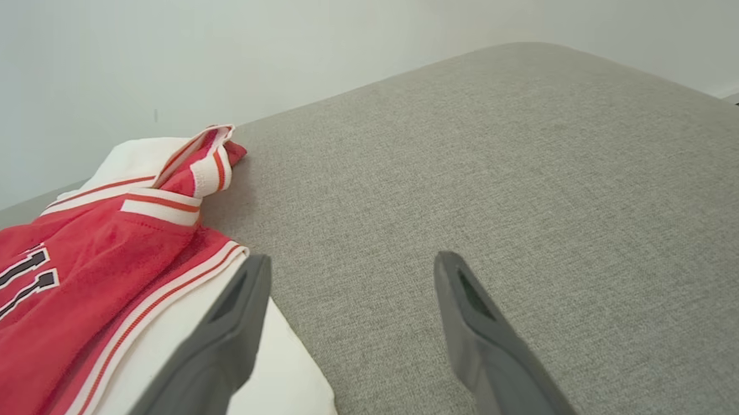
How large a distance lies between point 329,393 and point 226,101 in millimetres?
526

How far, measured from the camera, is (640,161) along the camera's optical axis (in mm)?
235

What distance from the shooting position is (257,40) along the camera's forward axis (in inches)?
22.33

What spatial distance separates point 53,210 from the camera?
0.292 meters

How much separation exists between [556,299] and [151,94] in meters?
0.578

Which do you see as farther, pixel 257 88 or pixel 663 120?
pixel 257 88

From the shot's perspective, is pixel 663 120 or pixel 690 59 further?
pixel 690 59

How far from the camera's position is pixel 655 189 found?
21.5 centimetres

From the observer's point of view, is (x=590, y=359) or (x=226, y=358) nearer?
(x=226, y=358)

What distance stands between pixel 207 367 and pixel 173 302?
0.466 ft

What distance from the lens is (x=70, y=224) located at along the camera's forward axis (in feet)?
0.851

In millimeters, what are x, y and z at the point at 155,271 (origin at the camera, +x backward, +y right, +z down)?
(-211, -112, 33)

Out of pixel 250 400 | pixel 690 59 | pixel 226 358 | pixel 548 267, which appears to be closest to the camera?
pixel 226 358

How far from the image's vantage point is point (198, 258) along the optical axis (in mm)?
223

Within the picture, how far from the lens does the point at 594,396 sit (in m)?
0.140

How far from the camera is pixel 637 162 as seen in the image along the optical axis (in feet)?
0.770

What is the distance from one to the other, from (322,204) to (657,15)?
0.693 metres

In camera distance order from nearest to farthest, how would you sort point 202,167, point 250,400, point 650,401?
point 650,401, point 250,400, point 202,167

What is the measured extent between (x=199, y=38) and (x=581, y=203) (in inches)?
20.38

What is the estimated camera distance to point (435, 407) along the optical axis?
147 mm

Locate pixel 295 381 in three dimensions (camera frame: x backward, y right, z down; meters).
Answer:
(-0.160, -0.030, 0.071)

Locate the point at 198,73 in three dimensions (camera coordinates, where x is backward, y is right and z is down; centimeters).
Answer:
(-57.0, -22.9, -17.9)
